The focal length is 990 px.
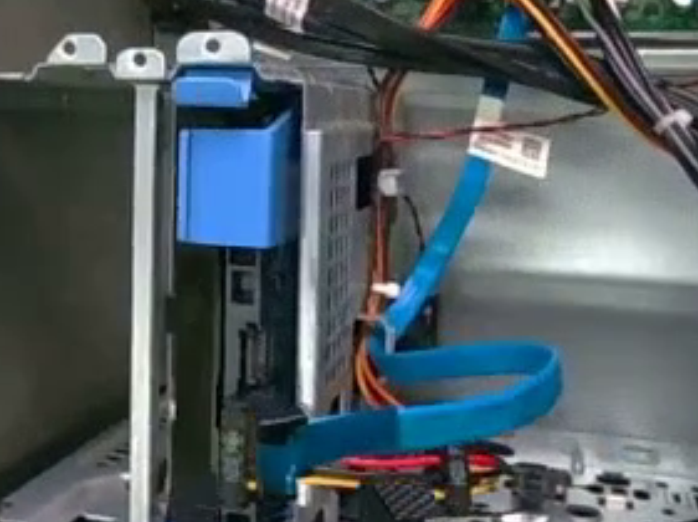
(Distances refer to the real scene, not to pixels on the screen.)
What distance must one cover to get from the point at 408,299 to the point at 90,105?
12.5 cm

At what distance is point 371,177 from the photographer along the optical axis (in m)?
0.293

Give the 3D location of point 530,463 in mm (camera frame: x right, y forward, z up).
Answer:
(60, 353, -67)

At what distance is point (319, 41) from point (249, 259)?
9.4 cm

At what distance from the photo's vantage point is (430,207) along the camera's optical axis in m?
0.367

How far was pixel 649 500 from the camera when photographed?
13.41 inches

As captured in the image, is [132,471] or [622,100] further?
[622,100]

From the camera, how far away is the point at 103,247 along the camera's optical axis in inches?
13.59

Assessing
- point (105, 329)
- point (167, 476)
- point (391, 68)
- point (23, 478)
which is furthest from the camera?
point (105, 329)

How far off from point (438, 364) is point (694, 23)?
0.500 ft

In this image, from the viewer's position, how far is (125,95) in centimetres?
35.4

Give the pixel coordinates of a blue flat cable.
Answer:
(440,418)

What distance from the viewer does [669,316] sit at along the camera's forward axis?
36.0 centimetres

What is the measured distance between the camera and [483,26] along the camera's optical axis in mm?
337

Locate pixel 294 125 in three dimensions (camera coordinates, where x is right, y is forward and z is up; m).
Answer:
(-0.013, 0.230, 0.032)

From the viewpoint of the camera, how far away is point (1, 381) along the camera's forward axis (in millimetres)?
264

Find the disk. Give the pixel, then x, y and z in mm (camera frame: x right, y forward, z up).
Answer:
(237, 192), at (-25, 220, 15)

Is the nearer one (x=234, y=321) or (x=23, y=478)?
(x=234, y=321)

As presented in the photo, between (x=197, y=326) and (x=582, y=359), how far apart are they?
181 mm
